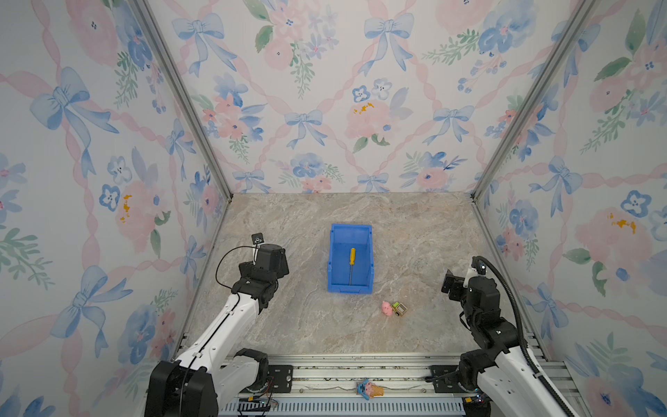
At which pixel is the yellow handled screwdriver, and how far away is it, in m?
(353, 252), 1.010 m
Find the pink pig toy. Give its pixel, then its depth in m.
(386, 308), 0.861 m
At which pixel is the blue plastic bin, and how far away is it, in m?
(343, 277), 0.952 m
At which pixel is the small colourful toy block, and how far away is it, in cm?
(399, 309), 85.2 cm
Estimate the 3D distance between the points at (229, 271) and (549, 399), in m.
0.956
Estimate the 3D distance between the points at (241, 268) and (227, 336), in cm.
30.2
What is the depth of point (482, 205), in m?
1.218
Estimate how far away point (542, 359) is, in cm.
81.3
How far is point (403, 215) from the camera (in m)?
1.152
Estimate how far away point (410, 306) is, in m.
0.897
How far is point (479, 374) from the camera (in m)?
0.638
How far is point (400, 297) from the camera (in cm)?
91.4
